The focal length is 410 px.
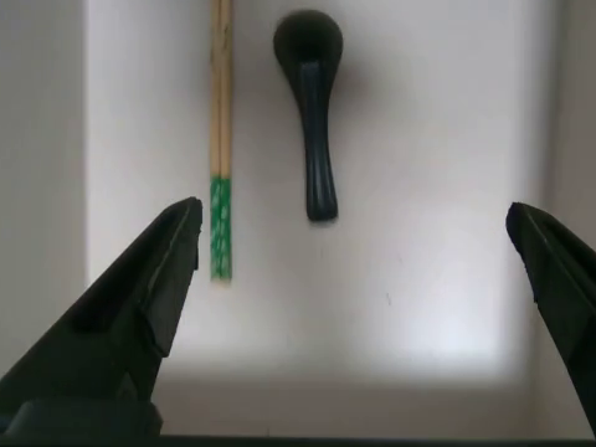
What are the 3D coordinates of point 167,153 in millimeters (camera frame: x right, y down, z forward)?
(-88, -48, 282)

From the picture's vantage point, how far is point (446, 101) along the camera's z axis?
262 mm

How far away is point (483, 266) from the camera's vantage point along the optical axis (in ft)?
0.912

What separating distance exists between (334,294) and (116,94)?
0.653 ft

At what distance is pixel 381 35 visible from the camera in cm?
25.9

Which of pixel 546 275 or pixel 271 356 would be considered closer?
pixel 546 275

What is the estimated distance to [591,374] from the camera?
0.084 meters

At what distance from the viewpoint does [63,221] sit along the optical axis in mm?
263

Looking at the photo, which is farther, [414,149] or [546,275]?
[414,149]

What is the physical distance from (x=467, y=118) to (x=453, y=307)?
132 mm

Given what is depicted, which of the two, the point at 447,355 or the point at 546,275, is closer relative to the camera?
the point at 546,275

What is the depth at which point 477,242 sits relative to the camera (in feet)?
0.907

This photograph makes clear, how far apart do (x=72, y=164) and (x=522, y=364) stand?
1.107ft

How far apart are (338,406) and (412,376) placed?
0.194ft

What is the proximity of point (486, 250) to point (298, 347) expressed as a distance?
150mm

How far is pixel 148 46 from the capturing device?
26.9cm

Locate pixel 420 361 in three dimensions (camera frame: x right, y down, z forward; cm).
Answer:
(8.9, 10.0, 28.9)

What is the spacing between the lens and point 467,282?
281 millimetres

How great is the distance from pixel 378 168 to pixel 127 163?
0.557ft

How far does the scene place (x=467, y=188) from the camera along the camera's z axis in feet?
0.893

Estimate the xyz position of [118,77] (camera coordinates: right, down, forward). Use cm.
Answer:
(-11.6, -9.5, 27.2)
